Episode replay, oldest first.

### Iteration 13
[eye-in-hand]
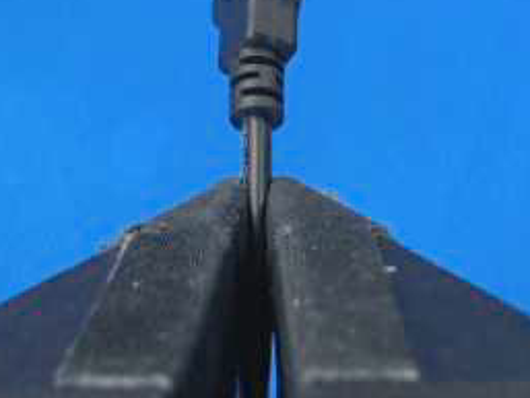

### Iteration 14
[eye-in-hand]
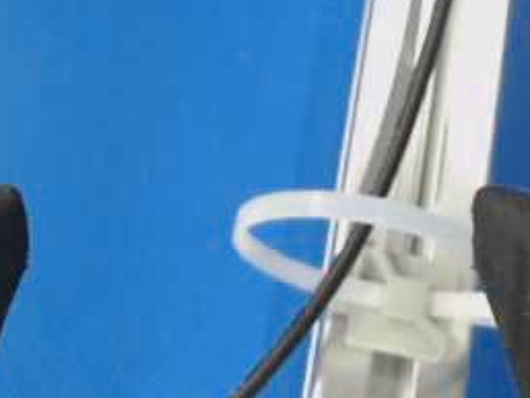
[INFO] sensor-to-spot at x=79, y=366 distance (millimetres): 282
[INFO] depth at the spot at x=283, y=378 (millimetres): 283
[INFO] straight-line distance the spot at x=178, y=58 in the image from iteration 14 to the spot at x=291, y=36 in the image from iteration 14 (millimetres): 27
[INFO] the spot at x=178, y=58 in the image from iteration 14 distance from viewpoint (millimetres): 309
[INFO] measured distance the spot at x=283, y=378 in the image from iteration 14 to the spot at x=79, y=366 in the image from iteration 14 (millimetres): 43
